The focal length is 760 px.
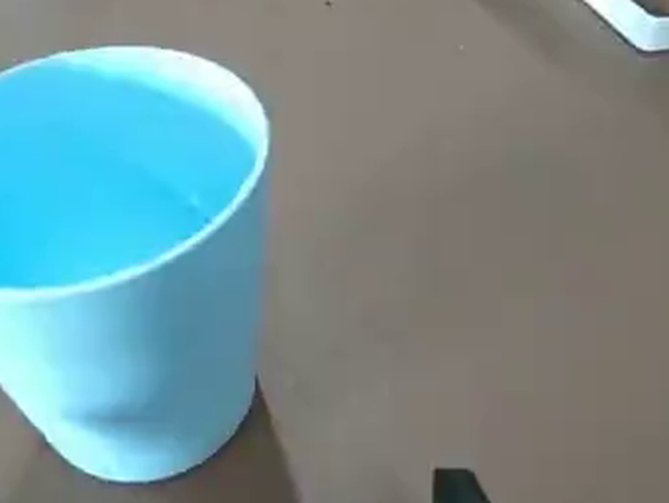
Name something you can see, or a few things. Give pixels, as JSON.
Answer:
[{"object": "blue ceramic cup", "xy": [89, 268]}]

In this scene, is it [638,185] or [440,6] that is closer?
[638,185]

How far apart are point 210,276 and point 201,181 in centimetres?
4.9

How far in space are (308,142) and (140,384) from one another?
14.7cm

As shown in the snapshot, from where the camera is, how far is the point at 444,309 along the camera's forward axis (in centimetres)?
22.2

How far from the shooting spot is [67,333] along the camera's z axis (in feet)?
0.43

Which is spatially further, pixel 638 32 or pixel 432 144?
pixel 638 32

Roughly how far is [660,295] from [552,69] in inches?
4.64

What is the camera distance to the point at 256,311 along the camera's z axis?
6.87 inches

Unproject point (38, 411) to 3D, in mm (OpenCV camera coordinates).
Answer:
(-64, 35, 161)

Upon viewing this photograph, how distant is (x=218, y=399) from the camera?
17.4 centimetres

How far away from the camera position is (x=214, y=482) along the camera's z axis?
7.31 inches

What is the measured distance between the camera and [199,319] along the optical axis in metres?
0.15

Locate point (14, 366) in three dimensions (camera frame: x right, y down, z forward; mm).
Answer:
(-62, 22, 143)

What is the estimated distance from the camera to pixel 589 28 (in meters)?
0.33

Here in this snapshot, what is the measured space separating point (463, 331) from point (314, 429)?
5.1 cm

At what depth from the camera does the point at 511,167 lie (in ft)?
0.87

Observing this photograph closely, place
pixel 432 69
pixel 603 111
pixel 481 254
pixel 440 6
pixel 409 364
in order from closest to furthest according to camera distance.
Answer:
pixel 409 364
pixel 481 254
pixel 603 111
pixel 432 69
pixel 440 6
